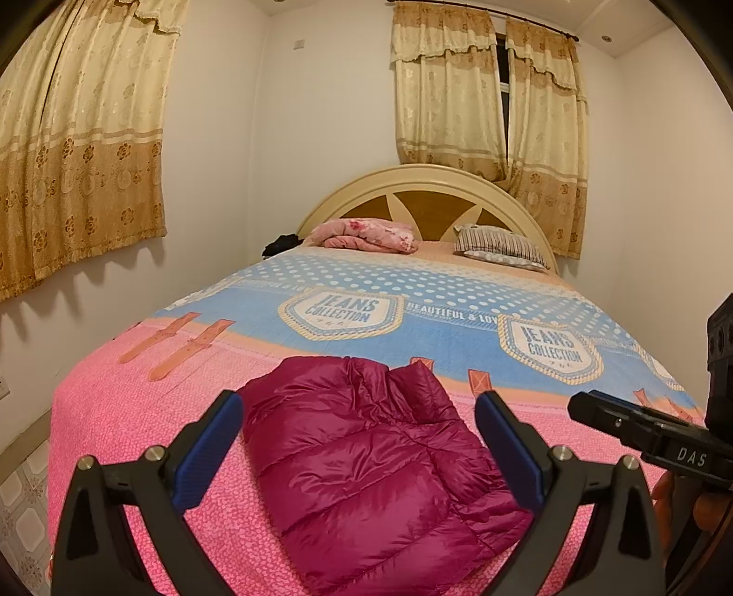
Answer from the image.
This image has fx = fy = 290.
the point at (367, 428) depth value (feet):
1
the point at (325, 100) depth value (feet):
6
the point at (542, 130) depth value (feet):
5
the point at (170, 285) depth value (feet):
5
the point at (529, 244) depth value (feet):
5
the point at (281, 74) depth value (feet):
6
